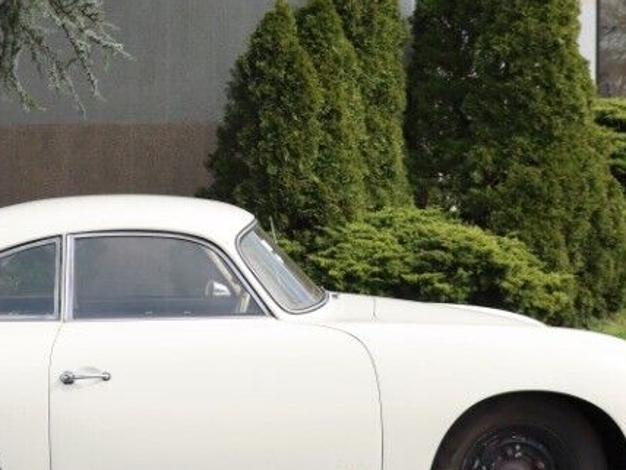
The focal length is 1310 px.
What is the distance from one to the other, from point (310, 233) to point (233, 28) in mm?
2668

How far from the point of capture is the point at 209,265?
5394mm

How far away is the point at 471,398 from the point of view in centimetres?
522

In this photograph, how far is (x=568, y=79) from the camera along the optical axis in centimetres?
1121

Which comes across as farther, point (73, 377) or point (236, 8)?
point (236, 8)

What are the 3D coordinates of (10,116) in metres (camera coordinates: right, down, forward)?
(-3.22, -1.26, 13.68)

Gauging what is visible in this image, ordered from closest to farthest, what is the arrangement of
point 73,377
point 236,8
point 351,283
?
point 73,377 < point 351,283 < point 236,8

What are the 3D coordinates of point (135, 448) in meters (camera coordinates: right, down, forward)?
(-0.69, 0.83, 5.05)

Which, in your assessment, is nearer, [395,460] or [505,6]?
[395,460]

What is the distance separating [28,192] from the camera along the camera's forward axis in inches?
533

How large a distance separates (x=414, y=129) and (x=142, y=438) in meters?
7.23

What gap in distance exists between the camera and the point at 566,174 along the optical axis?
11129mm

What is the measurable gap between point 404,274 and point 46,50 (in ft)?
11.1

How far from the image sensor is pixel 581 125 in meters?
11.2

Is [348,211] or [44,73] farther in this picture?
[44,73]

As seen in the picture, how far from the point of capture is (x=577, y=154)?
11.2 meters

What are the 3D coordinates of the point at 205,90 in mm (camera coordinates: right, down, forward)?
(-1005, -1360, 12209)

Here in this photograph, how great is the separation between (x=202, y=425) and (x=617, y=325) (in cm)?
674

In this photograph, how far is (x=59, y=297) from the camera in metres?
5.28

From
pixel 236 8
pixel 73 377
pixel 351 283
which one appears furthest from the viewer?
pixel 236 8

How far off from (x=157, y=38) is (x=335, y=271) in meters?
3.93

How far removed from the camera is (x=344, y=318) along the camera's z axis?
18.0 feet

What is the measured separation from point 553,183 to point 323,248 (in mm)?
2199
